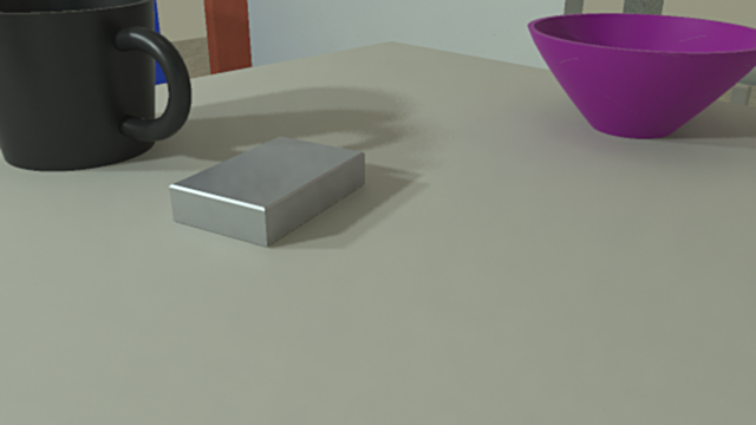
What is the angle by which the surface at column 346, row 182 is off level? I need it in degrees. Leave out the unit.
90

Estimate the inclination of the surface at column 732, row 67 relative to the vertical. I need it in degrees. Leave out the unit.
31

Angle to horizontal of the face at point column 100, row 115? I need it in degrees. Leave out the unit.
83

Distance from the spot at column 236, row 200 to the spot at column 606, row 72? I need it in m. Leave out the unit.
0.186

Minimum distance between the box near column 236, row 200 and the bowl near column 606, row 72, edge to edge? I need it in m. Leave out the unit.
0.115

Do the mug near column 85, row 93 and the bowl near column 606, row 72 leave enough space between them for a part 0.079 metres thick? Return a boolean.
true

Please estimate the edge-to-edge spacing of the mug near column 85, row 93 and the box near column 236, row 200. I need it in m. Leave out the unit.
0.029

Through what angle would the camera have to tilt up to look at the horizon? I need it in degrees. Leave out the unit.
24

